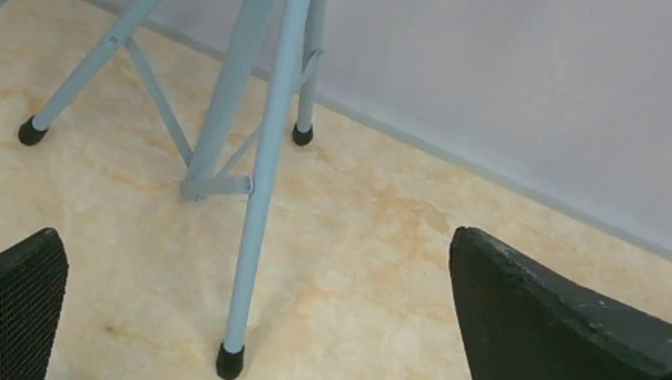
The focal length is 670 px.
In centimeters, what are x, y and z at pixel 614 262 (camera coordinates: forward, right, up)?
(69.8, 27.2, -7.1)

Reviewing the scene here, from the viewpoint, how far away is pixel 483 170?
2.366 ft

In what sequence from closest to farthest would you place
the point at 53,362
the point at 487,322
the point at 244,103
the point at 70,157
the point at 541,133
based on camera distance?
the point at 487,322
the point at 53,362
the point at 70,157
the point at 244,103
the point at 541,133

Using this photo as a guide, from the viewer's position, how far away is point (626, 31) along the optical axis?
1.977ft

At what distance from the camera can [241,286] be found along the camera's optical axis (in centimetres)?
43.2

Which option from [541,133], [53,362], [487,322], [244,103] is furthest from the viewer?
[541,133]

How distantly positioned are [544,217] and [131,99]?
1.394 ft

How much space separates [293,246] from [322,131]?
5.71 inches

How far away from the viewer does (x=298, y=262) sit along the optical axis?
0.55 metres

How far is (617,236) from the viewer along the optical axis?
2.431 ft

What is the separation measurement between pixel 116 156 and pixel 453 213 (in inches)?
12.62

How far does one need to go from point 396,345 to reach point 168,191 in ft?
0.73

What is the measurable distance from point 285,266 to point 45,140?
8.90 inches

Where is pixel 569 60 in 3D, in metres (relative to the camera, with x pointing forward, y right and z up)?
(0.632, 0.211, 0.119)

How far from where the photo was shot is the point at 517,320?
11.7cm

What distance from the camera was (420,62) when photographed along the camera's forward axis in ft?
2.18

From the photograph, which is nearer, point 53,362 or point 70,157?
point 53,362

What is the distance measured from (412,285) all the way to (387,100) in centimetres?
21.0

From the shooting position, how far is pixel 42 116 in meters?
0.50

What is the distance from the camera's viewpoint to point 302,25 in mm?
346

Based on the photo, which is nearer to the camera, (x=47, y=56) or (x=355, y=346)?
(x=355, y=346)

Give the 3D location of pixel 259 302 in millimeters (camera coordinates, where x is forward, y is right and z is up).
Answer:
(519, -61, -87)

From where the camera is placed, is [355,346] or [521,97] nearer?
[355,346]
